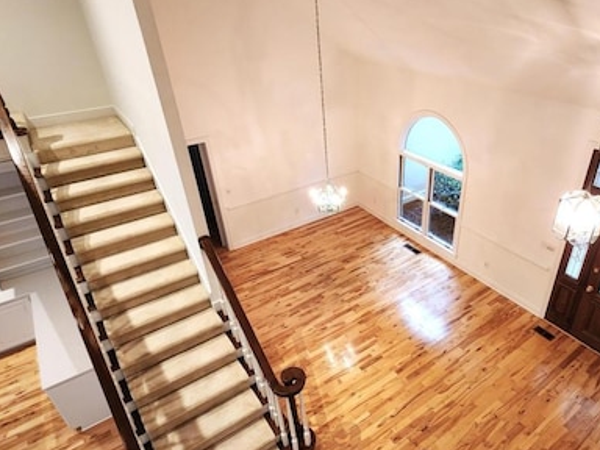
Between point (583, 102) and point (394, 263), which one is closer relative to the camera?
point (583, 102)

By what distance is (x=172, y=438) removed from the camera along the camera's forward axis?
3578 mm

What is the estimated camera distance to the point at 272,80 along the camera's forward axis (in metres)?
6.25

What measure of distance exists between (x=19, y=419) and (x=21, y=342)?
132 centimetres

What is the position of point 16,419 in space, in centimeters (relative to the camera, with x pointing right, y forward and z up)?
(-279, 465, -199)

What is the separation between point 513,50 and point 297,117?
3781 millimetres

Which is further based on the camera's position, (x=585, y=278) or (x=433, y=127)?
(x=433, y=127)

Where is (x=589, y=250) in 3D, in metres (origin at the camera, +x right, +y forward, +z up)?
(3.27, 4.06, -0.29)

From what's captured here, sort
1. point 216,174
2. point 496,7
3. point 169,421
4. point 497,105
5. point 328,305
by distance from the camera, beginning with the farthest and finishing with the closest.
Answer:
point 216,174 → point 328,305 → point 497,105 → point 169,421 → point 496,7

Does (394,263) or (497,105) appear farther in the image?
(394,263)

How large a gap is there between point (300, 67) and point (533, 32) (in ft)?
12.8

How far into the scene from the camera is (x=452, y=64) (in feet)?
15.0

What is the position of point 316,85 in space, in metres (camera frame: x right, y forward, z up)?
(0.33, 6.57, 2.20)

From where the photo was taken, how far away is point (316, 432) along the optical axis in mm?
3879

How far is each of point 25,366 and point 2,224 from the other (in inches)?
66.6

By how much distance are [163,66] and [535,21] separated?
2824 millimetres

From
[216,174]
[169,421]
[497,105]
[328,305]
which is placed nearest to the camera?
[169,421]

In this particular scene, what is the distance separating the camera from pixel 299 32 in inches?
237

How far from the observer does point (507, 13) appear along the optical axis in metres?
2.87

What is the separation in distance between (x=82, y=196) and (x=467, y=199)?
464 centimetres

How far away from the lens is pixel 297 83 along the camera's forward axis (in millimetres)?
6424

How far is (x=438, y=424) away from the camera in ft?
12.3

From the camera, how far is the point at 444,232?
642cm
